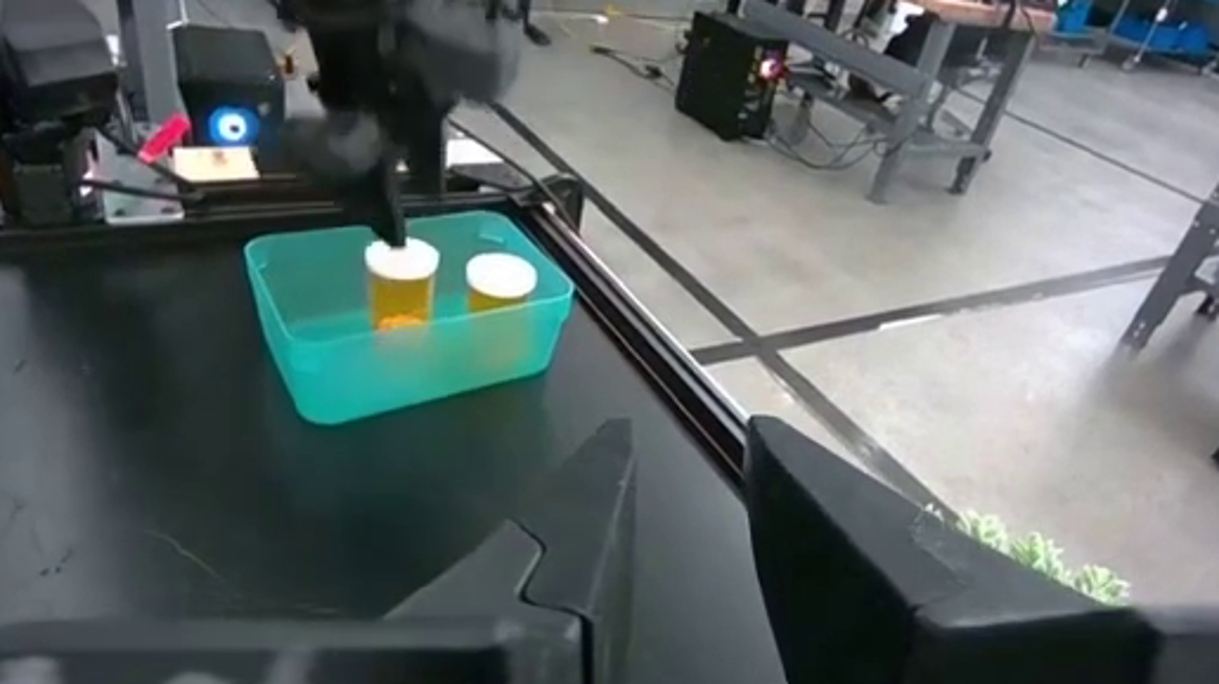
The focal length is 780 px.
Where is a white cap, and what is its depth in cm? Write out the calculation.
Location: (502, 275)
Opposite edges: (467, 276), (536, 276)
Size in the image = 536 − 467 = 69 px
Physical size ≈ 4.4 cm
Depth = focal length × physical size / size in the image = 780 × 4.4 / 69 = 49.7 cm
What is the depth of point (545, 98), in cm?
359.1
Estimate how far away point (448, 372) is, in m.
0.483
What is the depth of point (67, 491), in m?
0.383
